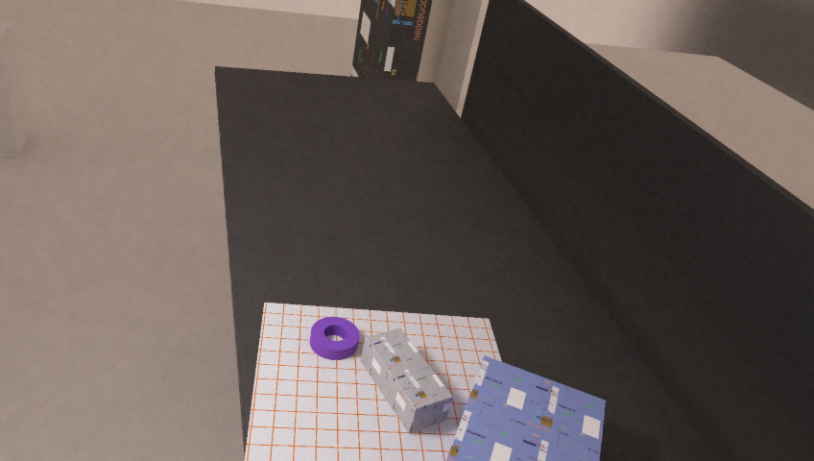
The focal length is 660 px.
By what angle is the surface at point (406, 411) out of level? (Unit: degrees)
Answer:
90°.
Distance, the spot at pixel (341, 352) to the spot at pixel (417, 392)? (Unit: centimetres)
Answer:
13 cm.
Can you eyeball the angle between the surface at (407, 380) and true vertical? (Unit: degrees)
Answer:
90°.
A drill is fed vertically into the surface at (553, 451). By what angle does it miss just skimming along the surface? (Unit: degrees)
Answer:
90°.
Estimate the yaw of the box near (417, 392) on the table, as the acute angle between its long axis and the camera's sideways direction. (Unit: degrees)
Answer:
60°.
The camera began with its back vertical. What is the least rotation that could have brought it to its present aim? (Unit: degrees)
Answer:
32°.
